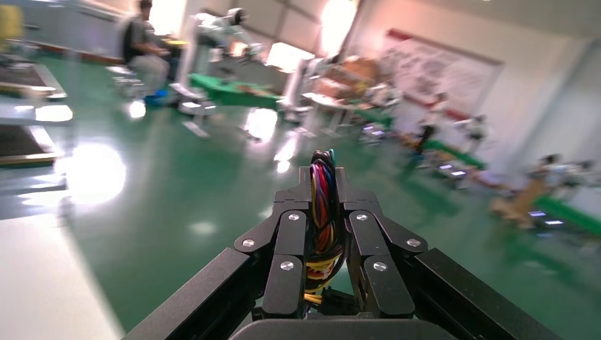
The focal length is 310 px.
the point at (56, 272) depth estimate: 0.79 meters
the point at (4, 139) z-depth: 1.51 meters
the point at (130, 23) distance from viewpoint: 3.21 meters
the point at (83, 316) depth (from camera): 0.71 meters
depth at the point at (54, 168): 1.52 meters
